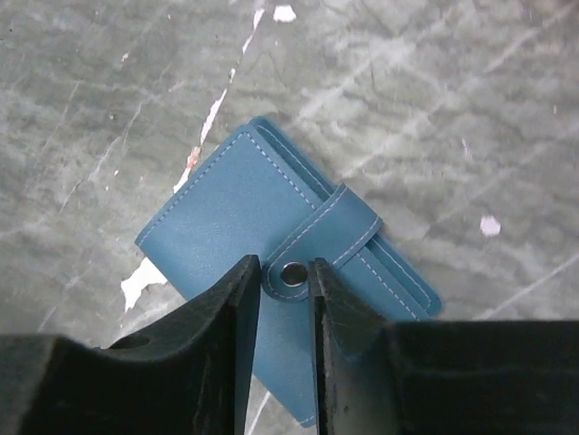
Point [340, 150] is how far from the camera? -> 6 inches
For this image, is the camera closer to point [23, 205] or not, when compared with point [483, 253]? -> Nope
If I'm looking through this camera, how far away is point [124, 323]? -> 8 inches
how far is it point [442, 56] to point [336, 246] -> 3 inches
